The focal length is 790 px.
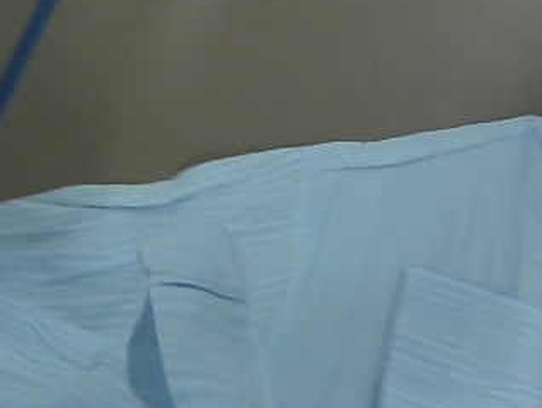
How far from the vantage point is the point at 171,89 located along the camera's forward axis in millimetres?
429

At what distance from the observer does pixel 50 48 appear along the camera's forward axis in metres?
0.420

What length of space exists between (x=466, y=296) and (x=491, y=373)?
1.55 inches

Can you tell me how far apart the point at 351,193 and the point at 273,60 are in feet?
0.287

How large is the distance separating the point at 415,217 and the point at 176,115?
0.140 meters

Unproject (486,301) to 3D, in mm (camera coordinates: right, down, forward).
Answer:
(112, 50, 432)

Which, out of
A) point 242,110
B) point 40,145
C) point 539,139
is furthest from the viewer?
point 539,139

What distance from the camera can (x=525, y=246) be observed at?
447 mm

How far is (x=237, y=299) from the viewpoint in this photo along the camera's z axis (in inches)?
9.35

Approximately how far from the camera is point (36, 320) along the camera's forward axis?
0.372m

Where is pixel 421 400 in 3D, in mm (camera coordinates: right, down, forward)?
(73, 96, 408)

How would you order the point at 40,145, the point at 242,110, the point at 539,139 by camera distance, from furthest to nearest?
the point at 539,139 → the point at 242,110 → the point at 40,145

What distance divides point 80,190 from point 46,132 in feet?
0.124

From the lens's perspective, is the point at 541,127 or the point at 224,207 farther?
the point at 541,127

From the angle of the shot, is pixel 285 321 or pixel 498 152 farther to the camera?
pixel 498 152

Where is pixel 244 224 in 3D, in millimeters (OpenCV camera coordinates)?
(-14, 10, 415)

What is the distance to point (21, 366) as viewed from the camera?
358 mm

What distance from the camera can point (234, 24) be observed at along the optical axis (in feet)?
1.474

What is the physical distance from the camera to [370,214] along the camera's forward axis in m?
0.433

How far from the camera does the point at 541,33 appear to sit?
1.616ft

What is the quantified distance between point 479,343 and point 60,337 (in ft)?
0.694

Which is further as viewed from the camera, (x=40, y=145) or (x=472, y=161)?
(x=472, y=161)

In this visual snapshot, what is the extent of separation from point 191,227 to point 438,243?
5.25 inches
